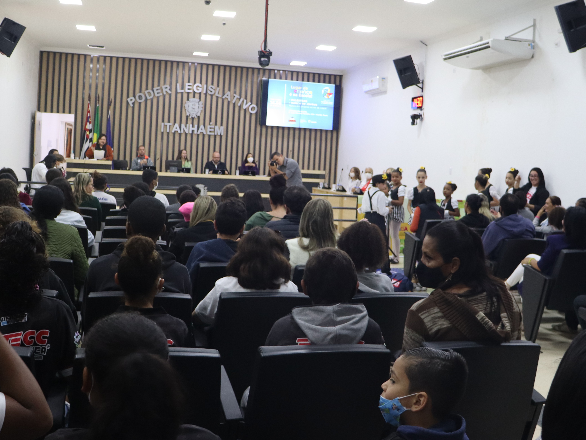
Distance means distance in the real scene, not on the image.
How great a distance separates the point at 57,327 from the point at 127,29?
985 cm

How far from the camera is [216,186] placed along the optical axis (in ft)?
36.0

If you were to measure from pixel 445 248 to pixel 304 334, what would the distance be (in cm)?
66

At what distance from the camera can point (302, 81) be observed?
14.4 metres

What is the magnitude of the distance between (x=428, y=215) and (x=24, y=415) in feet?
20.1

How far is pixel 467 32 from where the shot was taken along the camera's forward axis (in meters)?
9.46

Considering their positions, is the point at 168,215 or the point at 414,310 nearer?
the point at 414,310

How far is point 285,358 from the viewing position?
1.78m

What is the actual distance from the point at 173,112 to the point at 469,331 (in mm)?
12860

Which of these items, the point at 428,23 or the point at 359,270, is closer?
the point at 359,270

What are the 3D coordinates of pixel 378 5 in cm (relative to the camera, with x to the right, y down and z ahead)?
(122, -305, 813)

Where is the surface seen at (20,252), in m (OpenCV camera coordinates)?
(-0.88, 0.10, 1.89)

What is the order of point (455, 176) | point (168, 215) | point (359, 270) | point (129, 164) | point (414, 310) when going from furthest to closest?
1. point (129, 164)
2. point (455, 176)
3. point (168, 215)
4. point (359, 270)
5. point (414, 310)

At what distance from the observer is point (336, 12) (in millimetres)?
8695

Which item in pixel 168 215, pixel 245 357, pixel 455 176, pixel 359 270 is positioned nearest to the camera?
pixel 245 357

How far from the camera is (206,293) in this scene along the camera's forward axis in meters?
3.20

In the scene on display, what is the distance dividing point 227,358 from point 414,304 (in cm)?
85

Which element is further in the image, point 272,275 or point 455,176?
point 455,176

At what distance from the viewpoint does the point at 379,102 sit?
500 inches

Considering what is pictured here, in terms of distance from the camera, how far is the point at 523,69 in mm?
8125

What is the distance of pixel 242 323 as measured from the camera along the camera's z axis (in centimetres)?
255

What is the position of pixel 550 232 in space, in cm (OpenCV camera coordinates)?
(248, 12, 558)

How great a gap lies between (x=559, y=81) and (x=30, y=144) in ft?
35.5
